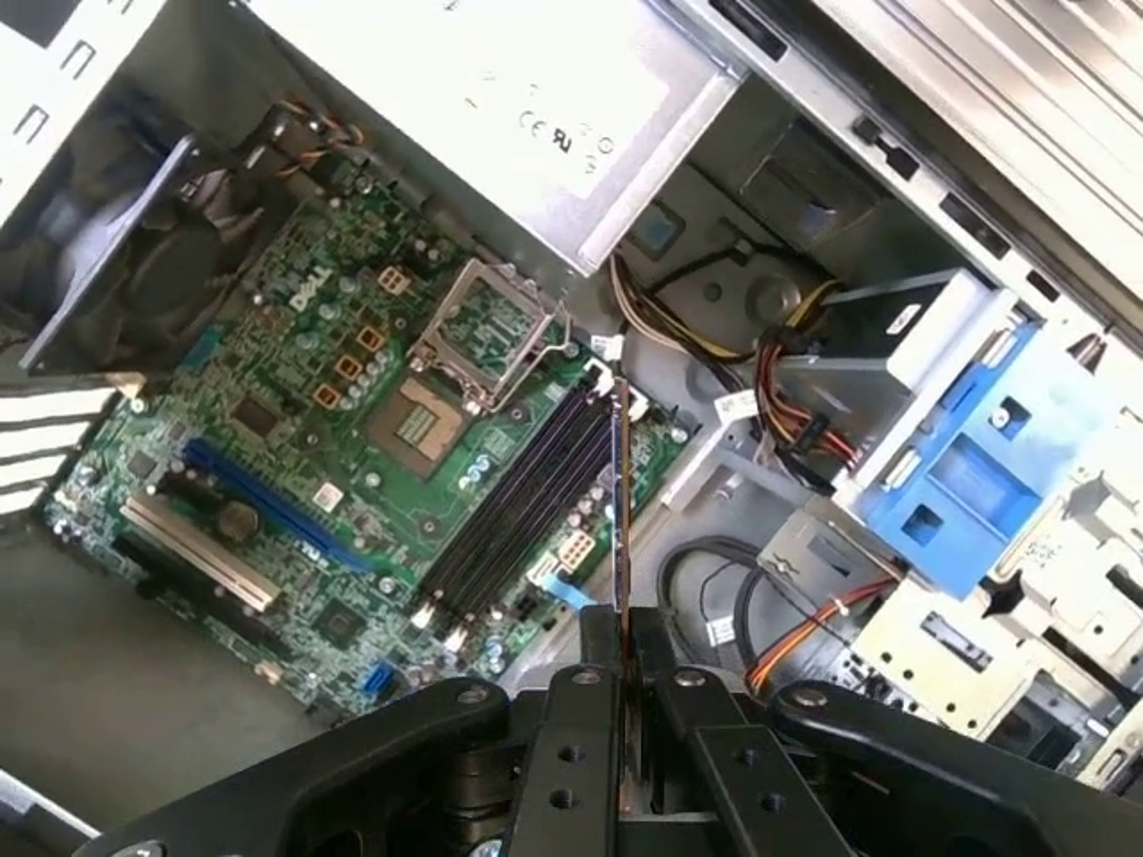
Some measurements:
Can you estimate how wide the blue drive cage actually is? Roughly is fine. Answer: about 4 centimetres
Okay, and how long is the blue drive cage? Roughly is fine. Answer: about 8 centimetres
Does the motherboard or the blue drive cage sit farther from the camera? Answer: the motherboard
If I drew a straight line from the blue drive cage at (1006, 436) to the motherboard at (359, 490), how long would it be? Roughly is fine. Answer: about 29 centimetres
